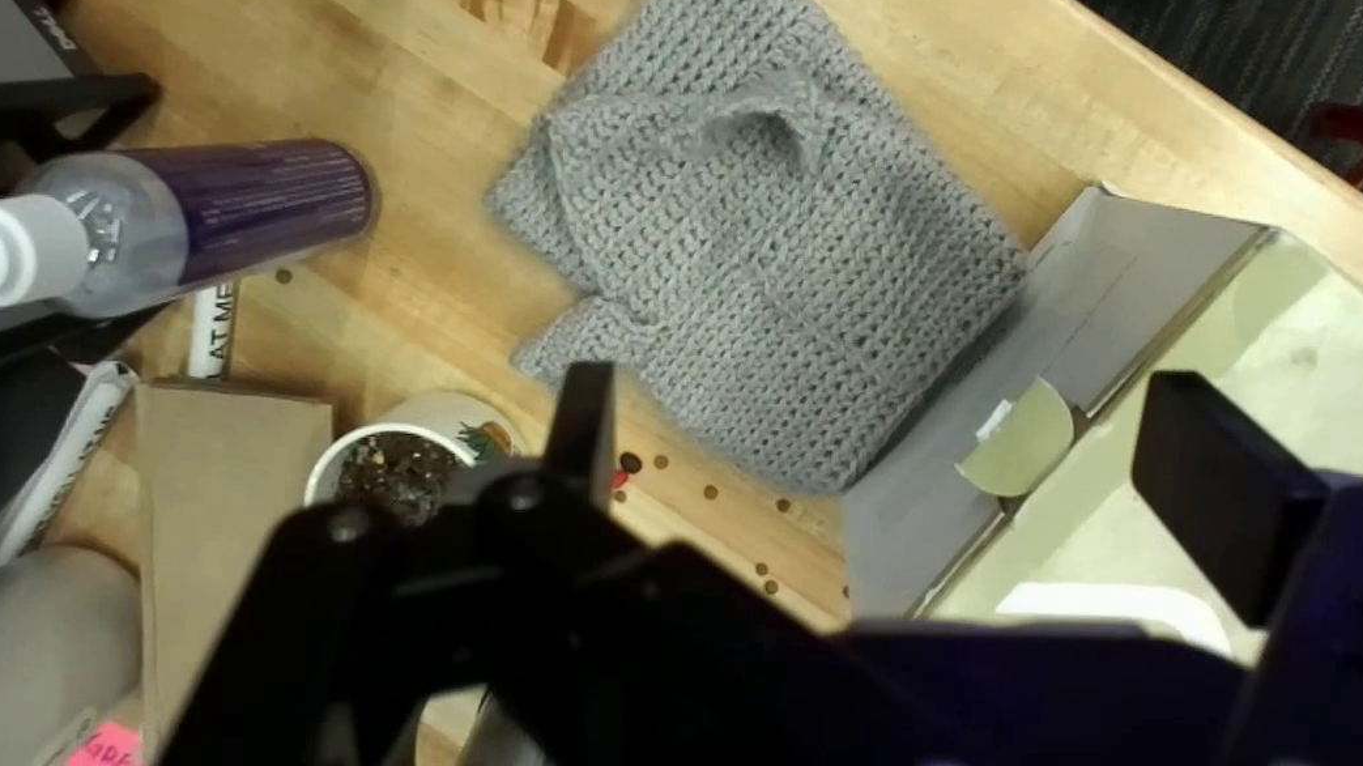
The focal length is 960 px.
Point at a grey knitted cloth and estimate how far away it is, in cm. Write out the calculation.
Location: (729, 186)
Edges: (634, 370), (879, 84)
Size in pixels = √((879 - 634)² + (370 - 84)²) = 377 px
Actual size ≈ 14.7 cm
Depth = focal length × actual size / size in pixels = 960 × 14.7 / 377 = 37.4 cm
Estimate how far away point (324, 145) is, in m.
0.388
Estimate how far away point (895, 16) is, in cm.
36.9
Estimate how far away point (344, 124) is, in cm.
41.0
